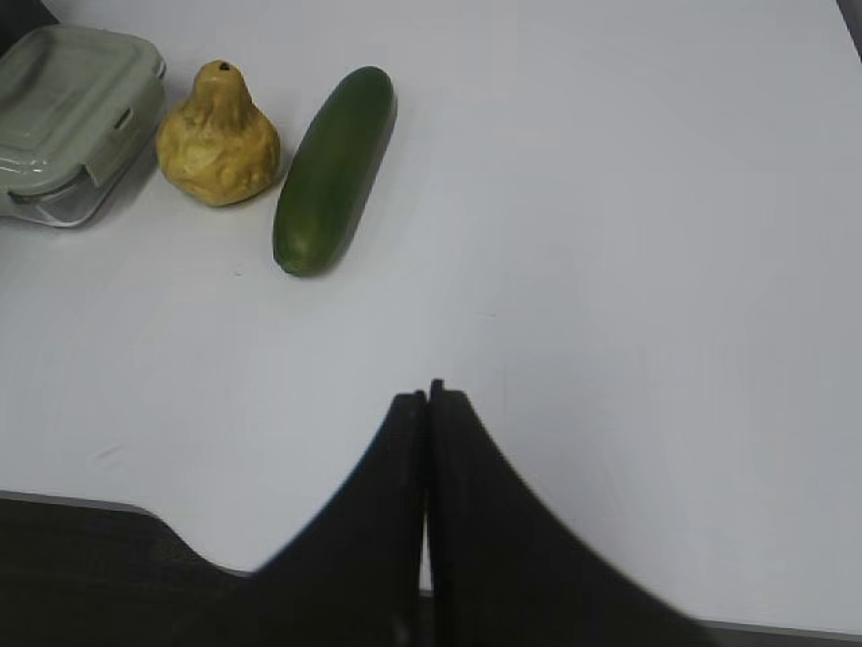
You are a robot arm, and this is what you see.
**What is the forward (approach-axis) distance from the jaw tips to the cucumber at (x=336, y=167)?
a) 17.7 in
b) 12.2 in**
b

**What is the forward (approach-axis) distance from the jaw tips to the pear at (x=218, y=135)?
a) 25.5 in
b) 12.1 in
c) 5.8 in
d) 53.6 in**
b

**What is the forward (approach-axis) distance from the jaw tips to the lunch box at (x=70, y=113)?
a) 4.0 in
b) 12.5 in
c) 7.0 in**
b

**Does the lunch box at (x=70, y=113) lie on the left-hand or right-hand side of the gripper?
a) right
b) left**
b

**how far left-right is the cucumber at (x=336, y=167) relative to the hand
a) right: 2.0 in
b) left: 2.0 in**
b

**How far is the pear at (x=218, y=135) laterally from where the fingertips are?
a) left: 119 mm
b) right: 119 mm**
a

